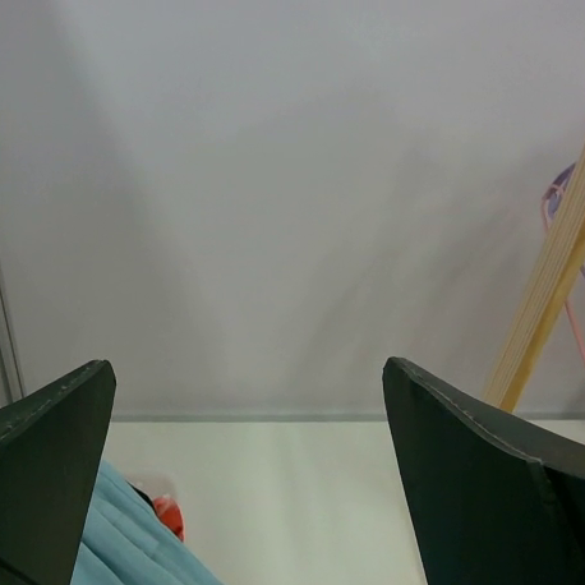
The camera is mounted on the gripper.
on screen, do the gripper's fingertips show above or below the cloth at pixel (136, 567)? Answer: Above
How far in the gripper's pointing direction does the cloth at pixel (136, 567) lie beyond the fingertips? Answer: ~0.5 in
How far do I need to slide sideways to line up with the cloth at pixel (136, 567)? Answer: Left 3.3 in
